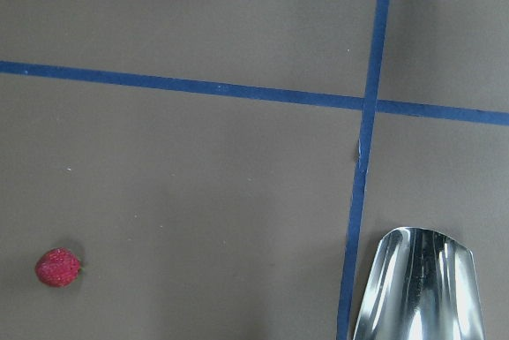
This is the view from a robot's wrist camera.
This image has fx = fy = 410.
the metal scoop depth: 311 millimeters
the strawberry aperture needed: 30 millimeters
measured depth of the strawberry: 318 millimeters
